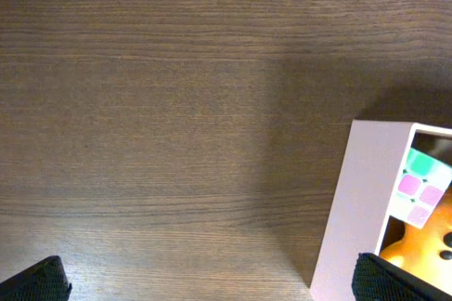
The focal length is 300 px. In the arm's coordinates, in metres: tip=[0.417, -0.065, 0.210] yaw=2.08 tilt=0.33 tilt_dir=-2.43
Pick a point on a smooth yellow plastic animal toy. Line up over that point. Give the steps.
Smooth yellow plastic animal toy: pixel (436, 251)
Where the gripper would land: (226, 170)
Gap right in the image: about 0.179 m
Gap up in the image: about -0.057 m
Image right, in the arm's axes = (cos(yaw), sin(yaw)) = (cos(2.08), sin(2.08)) = (-0.487, 0.873)
Image up, in the arm's axes = (-sin(yaw), cos(yaw)) = (-0.873, -0.487)
Move = gap right * image right + gap up * image up = 0.179 * (-0.487, 0.873) + (-0.057) * (-0.873, -0.487) = (-0.037, 0.184) m
Target = tip + move = (0.417, -0.065) + (-0.037, 0.184) = (0.380, 0.119) m
Length of the move = sqrt((-0.037)^2 + 0.184^2) = 0.188 m
Lined up already (within 0.02 m)? 0.188 >= 0.02, so no
